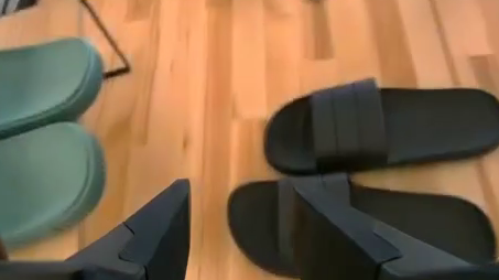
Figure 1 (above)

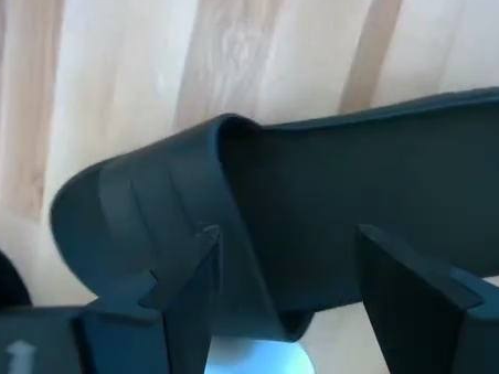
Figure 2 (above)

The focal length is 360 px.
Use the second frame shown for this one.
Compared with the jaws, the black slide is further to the right in the image.
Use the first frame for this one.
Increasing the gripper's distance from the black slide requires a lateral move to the left.
